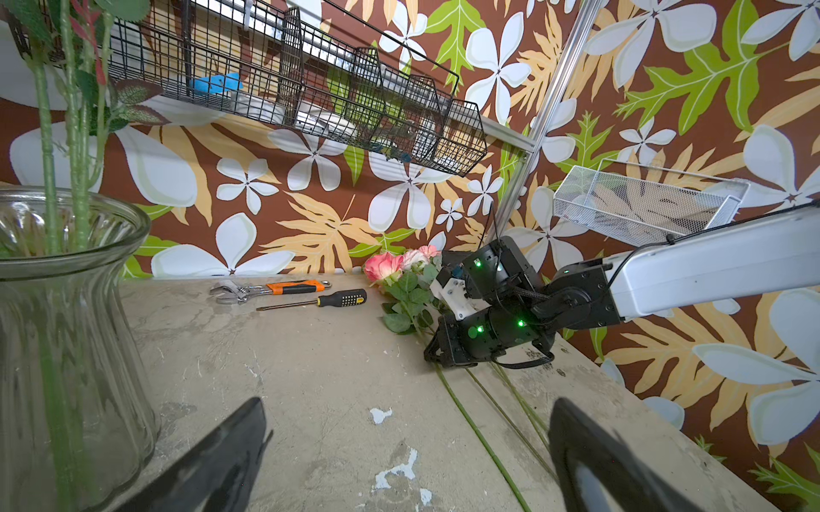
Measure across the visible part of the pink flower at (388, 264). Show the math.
True size ≈ 8.1 cm
Edge pixels: (364, 271), (402, 261)
Apparent size = sqrt((402 - 364)^2 + (271 - 261)^2) = 39 px
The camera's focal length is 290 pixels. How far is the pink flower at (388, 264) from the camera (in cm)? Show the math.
Depth = focal length * true size / apparent size = 290 * 8.1 / 39 = 60.2 cm
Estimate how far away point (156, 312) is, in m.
0.401
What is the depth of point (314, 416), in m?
0.342
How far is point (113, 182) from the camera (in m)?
0.410
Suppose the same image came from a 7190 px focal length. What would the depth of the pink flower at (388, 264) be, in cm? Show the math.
Depth = focal length * true size / apparent size = 7190 * 8.1 / 39 = 1493.3 cm
